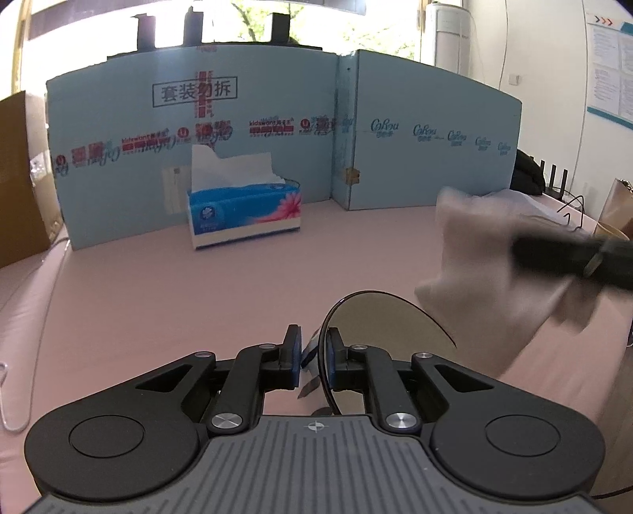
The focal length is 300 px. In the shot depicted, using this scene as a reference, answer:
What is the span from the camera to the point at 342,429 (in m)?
0.056

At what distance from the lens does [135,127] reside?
335mm

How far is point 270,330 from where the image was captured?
256 mm

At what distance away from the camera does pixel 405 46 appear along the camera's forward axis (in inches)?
101.89

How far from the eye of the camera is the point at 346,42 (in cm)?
265.4

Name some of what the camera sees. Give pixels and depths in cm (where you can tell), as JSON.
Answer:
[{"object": "light blue cardboard screen", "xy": [277, 118], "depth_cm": 43.5}, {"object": "blue tissue box", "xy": [245, 213], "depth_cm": 37.7}, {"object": "pink table", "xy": [178, 300], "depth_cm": 28.2}, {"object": "dark glass bowl", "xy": [379, 328]}]

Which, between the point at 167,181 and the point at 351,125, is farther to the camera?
the point at 351,125

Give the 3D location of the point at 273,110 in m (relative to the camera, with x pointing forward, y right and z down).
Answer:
(0.425, -0.067, -0.248)

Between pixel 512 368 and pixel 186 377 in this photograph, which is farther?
pixel 512 368

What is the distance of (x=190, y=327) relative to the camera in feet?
0.823

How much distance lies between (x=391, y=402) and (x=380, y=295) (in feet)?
0.402

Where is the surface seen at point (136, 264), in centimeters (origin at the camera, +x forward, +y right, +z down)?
(33.8, -23.6, -0.2)

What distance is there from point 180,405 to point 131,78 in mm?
446

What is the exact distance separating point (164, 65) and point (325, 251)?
36.2 cm

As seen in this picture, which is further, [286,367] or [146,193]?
[146,193]

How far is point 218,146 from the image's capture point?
41.4 cm

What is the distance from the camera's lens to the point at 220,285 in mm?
310

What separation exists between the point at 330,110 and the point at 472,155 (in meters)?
0.321
